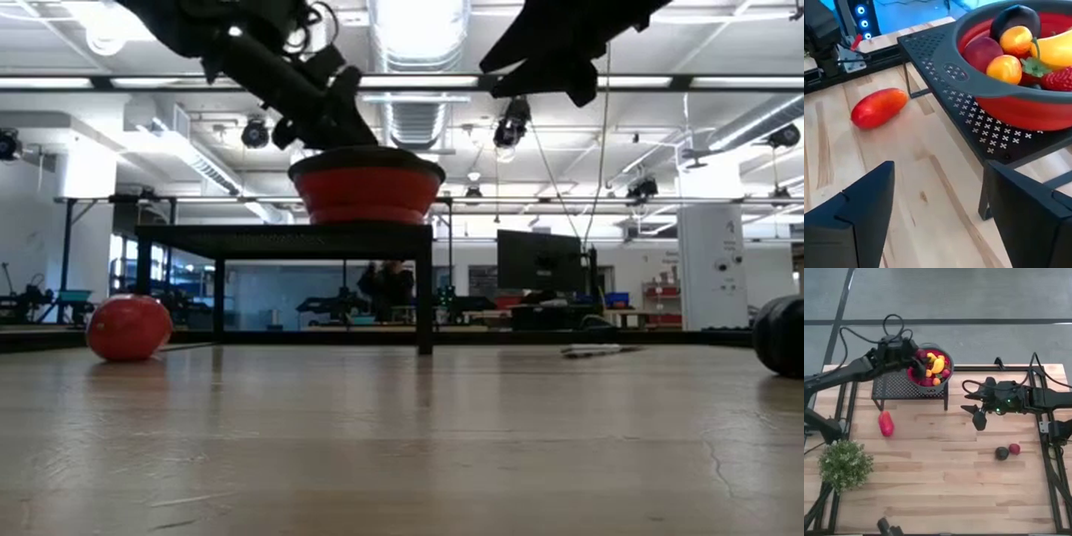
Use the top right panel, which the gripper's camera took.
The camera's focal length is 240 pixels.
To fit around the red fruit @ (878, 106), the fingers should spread 6 centimeters.
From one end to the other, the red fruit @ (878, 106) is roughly 12 centimeters.
